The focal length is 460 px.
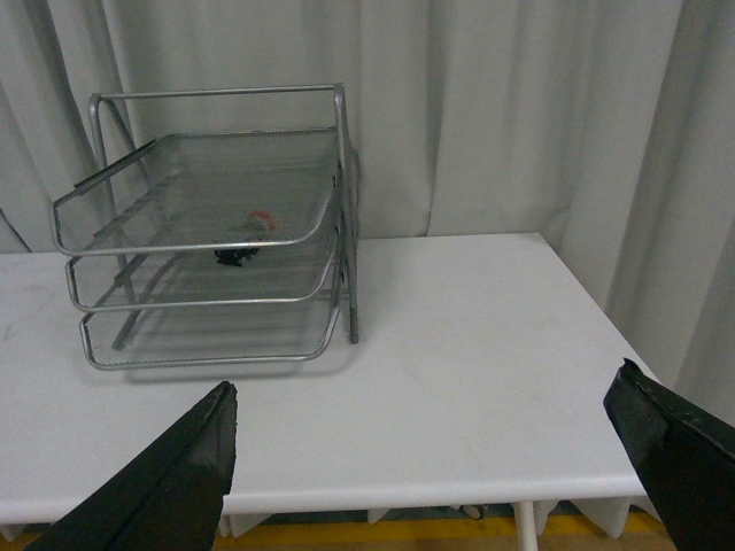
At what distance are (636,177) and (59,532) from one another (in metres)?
0.729

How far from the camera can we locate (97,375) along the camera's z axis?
0.497m

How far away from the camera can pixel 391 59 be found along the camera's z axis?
0.608m

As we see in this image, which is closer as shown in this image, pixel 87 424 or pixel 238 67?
pixel 87 424

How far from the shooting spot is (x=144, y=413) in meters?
0.450

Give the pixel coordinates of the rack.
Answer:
(213, 234)

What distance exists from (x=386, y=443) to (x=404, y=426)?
2.6 cm

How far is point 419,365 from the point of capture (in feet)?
1.634

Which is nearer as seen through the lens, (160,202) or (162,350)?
(162,350)

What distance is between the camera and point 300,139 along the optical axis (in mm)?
655

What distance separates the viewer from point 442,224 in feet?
2.435

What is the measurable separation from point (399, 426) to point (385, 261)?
12.37 inches

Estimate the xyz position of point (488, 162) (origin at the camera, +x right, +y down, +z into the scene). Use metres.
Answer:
(0.182, -0.180, 0.690)

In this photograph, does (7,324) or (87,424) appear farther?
(7,324)

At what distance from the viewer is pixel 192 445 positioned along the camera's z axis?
7.8cm

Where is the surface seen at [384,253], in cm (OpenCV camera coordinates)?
(2.5, -4.4, 71.5)

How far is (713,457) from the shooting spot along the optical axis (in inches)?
2.85

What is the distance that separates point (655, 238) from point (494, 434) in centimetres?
50.2
